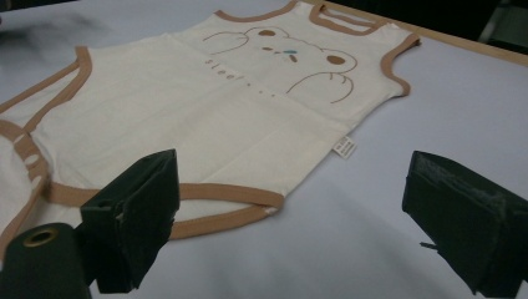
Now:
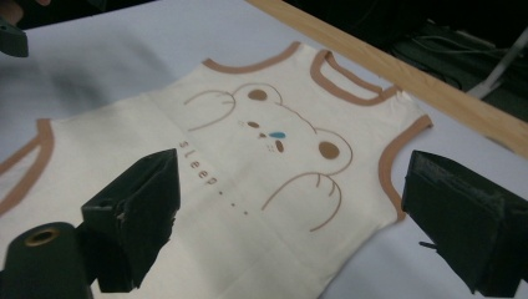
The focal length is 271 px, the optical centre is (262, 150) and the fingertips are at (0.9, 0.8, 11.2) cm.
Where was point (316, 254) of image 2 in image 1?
[339, 114]
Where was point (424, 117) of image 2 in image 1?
[412, 35]
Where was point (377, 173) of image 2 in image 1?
[380, 70]
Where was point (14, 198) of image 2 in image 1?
[61, 99]
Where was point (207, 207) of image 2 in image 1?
[238, 93]
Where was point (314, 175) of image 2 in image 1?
[327, 73]
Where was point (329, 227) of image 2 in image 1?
[346, 100]
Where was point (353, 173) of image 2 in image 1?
[359, 71]
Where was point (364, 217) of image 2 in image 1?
[375, 92]
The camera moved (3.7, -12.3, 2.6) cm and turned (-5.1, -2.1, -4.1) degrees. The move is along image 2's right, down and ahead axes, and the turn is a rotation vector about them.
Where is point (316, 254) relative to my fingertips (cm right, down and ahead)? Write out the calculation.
Match in image 1: (339, 114)
Lens distortion: small
Corrected for the turn = (339, 114) rotated by (5.1, 2.1, 4.1) degrees = (354, 95)
Parallax in y = 95 - 254 = -159 px
Pixels from centre = 95 - 150 = -55 px
Depth = (focal length × move down - pixels from centre × move ahead) / parallax = (271 × (-12.3) - (-55) × 2.6) / (-159) = (-3333.3 - (-143)) / (-159) = -3190.3 / (-159) = 20.1 cm
Right of the camera = (x - centre x) × depth / focal length = (316 - 262) × 20.1 / 271 = 4.0 cm
Down from the camera = (y - centre y) × depth / focal length = (254 - 150) × 20.1 / 271 = 7.7 cm
Offset = (right, down, depth) - fingertips = (4.0, 7.7, 20.1) - (0.9, 0.8, 11.2) = (3.1, 6.9, 8.9) cm
Is that point where the fingertips would close? no
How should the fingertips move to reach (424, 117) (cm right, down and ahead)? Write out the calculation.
Match in image 1: (412, 35)
Lens distortion: small
Corrected for the turn = (412, 35) rotated by (5.1, 2.1, 4.1) degrees = (441, 15)
Parallax in y = 15 - 117 = -102 px
Pixels from centre = 15 - 150 = -135 px
Depth = (focal length × move down - pixels from centre × move ahead) / parallax = (271 × (-12.3) - (-135) × 2.6) / (-102) = (-3333.3 - (-351)) / (-102) = -2982.3 / (-102) = 29.2 cm
Right of the camera = (x - centre x) × depth / focal length = (424 - 262) × 29.2 / 271 = 17.5 cm
Down from the camera = (y - centre y) × depth / focal length = (117 - 150) × 29.2 / 271 = -3.6 cm
Offset = (right, down, depth) - fingertips = (17.5, -3.6, 29.2) - (0.9, 0.8, 11.2) = (16.6, -4.4, 18.0) cm
Is that point where the fingertips would close? no
